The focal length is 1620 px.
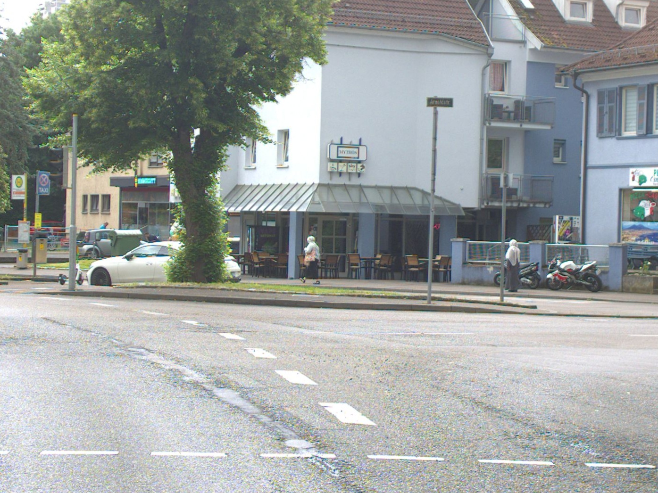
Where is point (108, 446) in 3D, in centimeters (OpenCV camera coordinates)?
(-148, 133, 1083)

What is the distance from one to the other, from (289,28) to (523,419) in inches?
1040

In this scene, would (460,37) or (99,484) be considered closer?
(99,484)

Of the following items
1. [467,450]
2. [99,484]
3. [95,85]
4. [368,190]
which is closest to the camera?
[99,484]

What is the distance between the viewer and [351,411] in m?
13.3

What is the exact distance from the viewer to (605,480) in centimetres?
1007

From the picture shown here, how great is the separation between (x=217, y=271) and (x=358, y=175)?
1876 cm

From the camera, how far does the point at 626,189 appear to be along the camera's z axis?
53756mm

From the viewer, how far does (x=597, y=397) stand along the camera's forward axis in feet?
51.3

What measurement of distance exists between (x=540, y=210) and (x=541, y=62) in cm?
549

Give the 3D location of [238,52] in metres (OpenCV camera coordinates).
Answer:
(-2.07, -4.41, 36.89)

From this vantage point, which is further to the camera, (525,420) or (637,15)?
(637,15)

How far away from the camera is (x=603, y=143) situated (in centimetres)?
5480

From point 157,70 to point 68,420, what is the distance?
89.0ft

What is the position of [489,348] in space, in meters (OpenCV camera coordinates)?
(2.17, 1.37, 21.89)

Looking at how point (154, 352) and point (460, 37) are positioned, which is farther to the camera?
point (460, 37)

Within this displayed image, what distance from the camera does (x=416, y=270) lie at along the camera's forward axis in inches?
2380

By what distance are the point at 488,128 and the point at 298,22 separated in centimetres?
2157

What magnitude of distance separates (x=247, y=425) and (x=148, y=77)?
89.3ft

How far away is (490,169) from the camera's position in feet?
192

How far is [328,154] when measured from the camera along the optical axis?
187 feet

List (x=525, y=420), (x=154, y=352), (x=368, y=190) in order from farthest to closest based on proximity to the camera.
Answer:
(x=368, y=190), (x=154, y=352), (x=525, y=420)

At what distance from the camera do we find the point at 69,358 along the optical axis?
1773 centimetres
